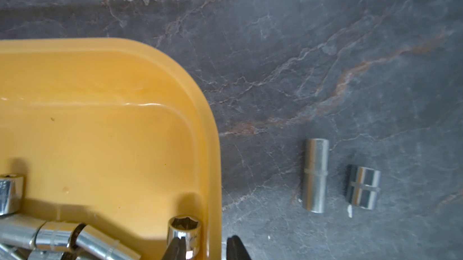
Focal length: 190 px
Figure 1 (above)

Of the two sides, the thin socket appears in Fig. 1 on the right.
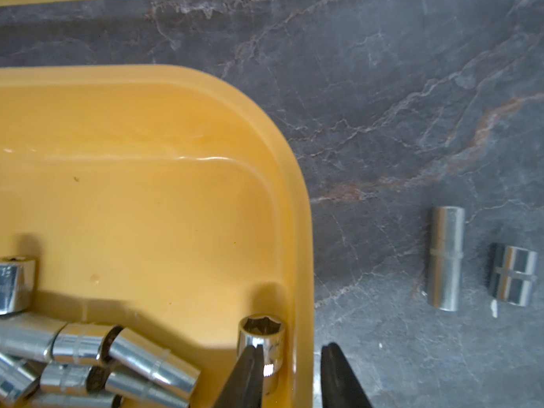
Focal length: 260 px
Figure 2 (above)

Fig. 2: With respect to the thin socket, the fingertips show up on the left side of the frame.
